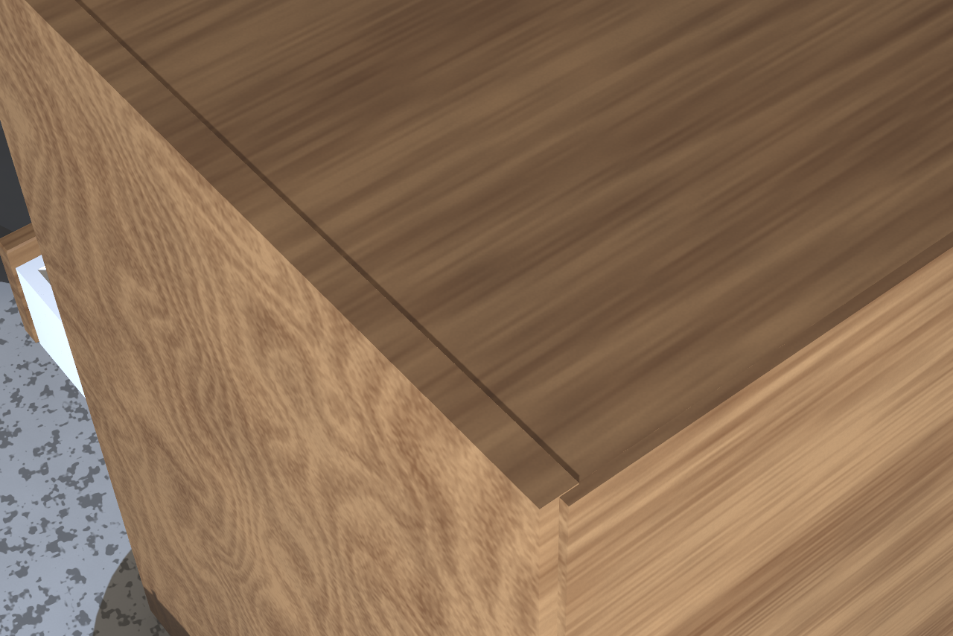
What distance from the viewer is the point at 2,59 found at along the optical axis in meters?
0.599

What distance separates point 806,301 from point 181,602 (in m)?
0.458

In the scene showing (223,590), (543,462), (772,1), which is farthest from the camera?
(223,590)

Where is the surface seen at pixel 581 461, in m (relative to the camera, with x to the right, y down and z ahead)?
(0.026, 0.035, 0.413)

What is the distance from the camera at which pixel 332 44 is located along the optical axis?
524 millimetres

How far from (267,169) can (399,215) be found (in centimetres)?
4.3

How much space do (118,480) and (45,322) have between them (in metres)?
0.108

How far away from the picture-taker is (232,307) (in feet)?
1.713

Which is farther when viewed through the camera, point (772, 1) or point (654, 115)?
point (772, 1)

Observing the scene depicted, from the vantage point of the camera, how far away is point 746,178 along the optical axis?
47.9 cm

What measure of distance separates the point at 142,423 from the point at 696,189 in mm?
308

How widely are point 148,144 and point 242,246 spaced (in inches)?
2.01

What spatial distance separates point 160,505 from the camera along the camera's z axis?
74.8cm

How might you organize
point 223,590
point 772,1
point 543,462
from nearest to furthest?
point 543,462
point 772,1
point 223,590

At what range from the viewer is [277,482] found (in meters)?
0.577

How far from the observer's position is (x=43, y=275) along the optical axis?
857mm

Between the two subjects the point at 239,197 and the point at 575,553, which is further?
the point at 239,197

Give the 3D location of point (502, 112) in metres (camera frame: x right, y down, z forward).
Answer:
(0.008, -0.061, 0.501)

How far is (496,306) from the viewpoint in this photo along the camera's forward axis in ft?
1.472

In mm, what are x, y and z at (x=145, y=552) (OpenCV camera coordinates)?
(-161, 115, 830)

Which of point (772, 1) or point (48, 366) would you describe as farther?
point (48, 366)

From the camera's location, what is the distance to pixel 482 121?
1.634 ft

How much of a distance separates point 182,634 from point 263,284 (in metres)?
0.414
